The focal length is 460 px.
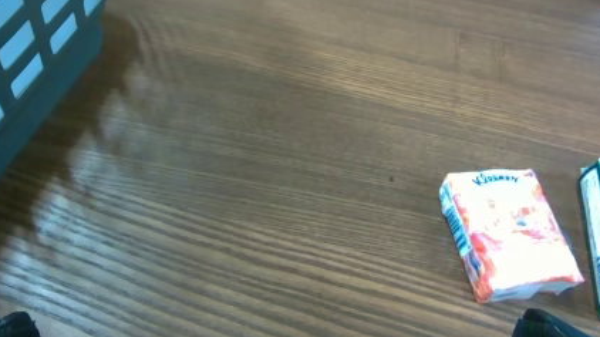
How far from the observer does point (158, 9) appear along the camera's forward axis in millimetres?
356

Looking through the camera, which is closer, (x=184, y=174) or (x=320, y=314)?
(x=320, y=314)

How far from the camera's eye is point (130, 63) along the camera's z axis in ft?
1.05

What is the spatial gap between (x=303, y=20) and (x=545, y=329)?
0.32 meters

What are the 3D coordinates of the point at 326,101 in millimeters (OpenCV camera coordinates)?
(18, -47, 325)

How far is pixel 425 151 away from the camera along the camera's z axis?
1.023 ft

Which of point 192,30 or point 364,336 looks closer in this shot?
point 364,336

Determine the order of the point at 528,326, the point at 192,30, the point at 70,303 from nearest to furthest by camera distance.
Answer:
the point at 528,326 < the point at 70,303 < the point at 192,30

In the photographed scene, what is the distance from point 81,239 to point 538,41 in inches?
14.87

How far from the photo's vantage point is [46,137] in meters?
0.28

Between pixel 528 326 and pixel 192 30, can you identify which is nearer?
pixel 528 326

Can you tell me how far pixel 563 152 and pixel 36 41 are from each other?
0.34 metres

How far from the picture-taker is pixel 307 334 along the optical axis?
236 millimetres

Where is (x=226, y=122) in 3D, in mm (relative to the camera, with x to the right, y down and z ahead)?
(-49, -30, 303)

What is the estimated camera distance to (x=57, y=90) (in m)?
0.28

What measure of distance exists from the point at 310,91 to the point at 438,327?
174 mm

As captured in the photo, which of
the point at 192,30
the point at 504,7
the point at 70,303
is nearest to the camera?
the point at 70,303

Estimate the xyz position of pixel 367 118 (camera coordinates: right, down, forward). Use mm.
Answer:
(46, -34, 321)

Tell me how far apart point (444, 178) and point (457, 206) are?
39 millimetres

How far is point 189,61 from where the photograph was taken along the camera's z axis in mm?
329

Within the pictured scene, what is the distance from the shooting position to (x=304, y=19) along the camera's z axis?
37.1 cm

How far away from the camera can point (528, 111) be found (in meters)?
0.34

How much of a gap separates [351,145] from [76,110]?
7.15 inches
